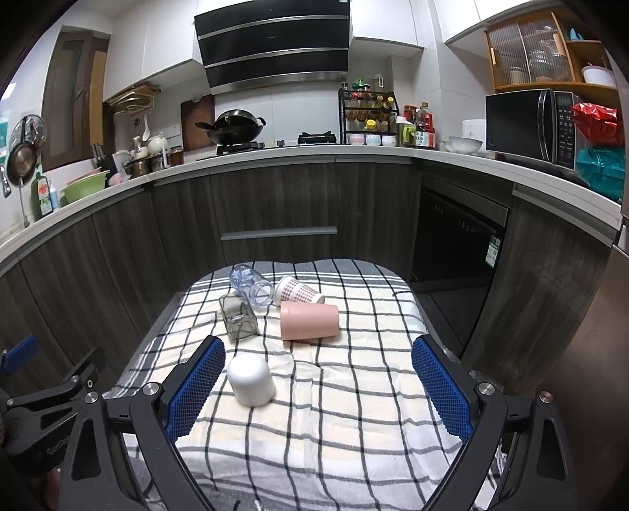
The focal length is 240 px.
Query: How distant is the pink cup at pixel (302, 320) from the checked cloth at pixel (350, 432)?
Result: 20.9cm
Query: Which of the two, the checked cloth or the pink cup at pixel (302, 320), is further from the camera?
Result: the pink cup
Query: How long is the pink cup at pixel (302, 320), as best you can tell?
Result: 10.4cm
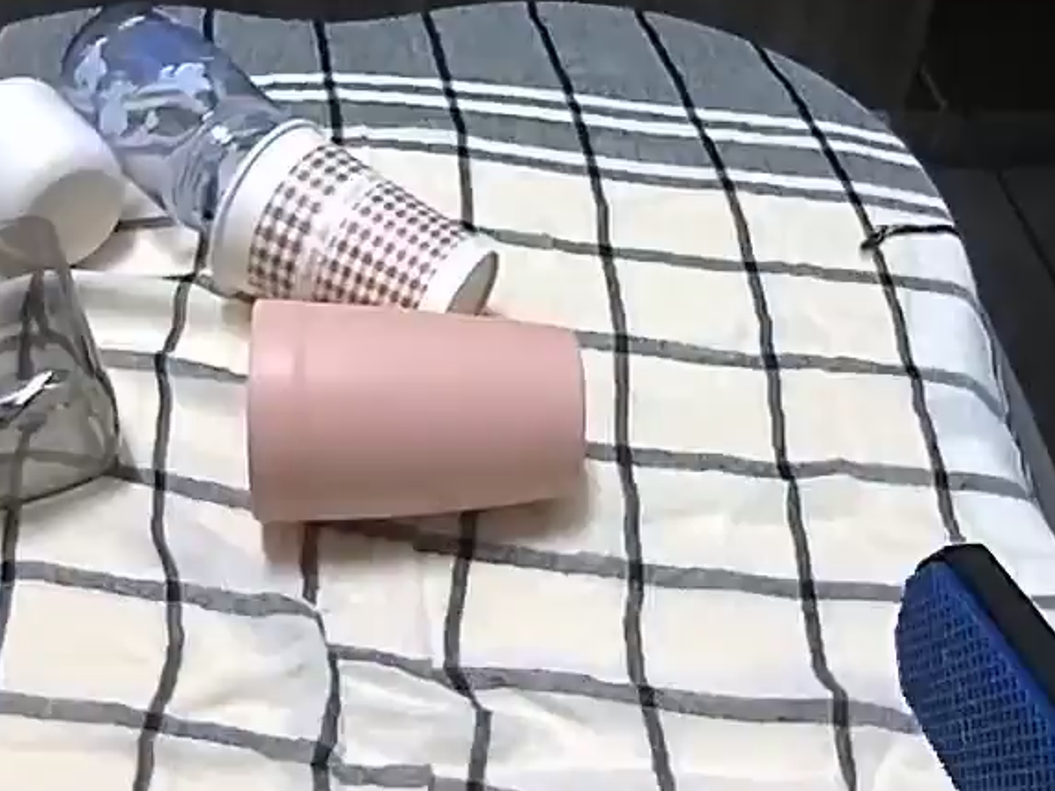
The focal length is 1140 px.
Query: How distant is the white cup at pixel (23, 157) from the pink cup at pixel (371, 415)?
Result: 19.7cm
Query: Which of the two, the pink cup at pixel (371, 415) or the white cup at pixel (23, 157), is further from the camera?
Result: the white cup
